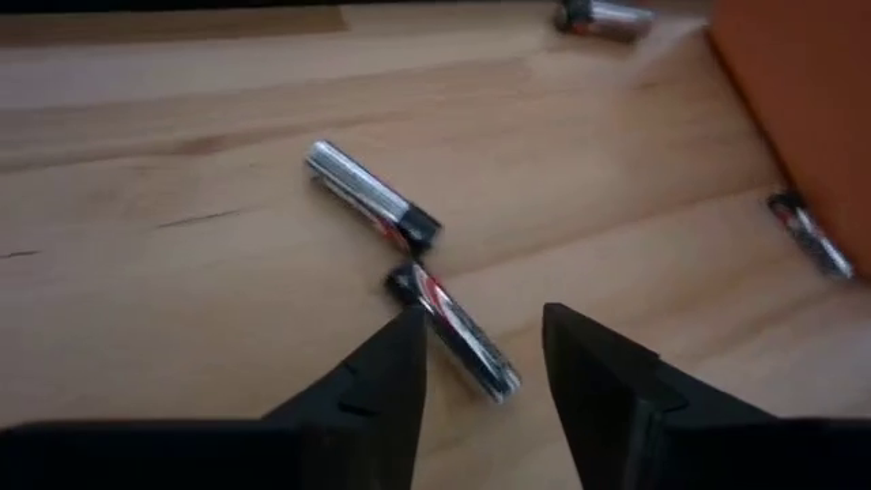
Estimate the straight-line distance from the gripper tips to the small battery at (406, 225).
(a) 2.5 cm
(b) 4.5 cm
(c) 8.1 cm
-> b
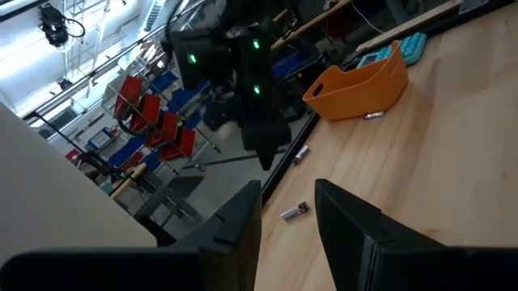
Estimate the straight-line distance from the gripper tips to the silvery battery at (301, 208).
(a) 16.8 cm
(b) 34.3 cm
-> b
